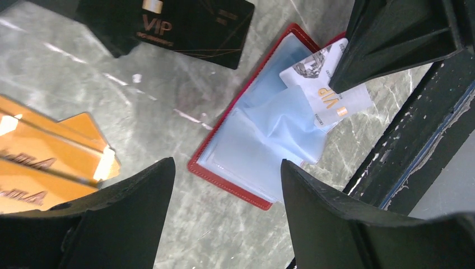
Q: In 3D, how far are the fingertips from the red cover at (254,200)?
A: 12.3 centimeters
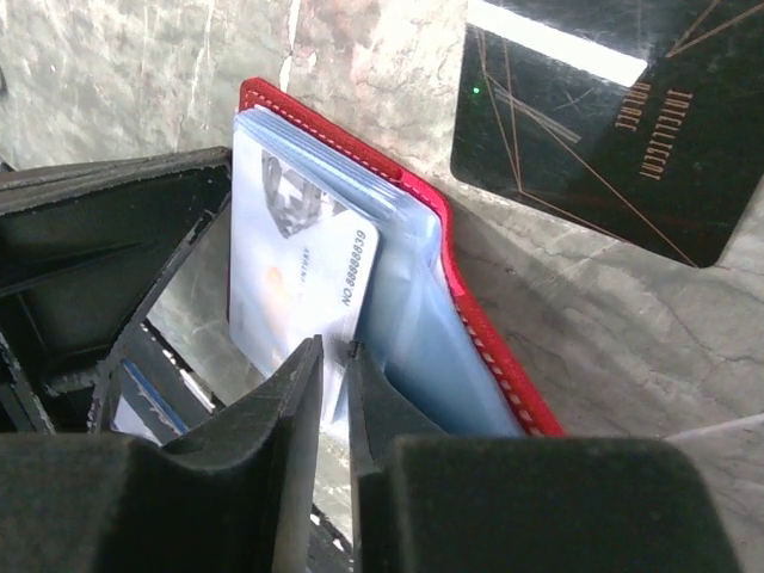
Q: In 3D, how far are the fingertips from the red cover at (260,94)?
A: 7.5 centimeters
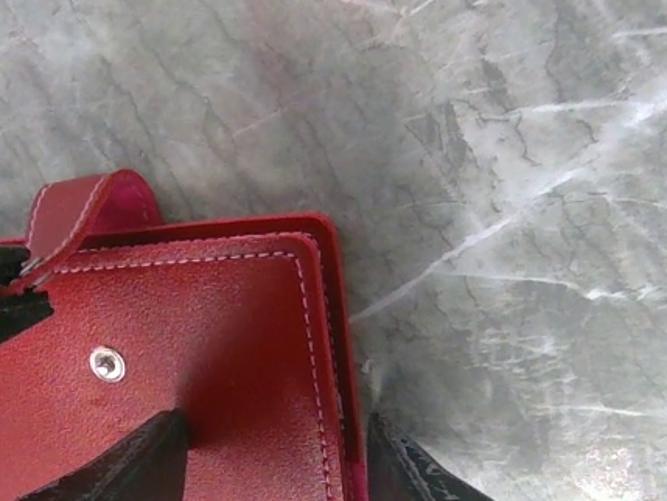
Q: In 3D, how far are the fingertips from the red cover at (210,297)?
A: 3.4 centimeters
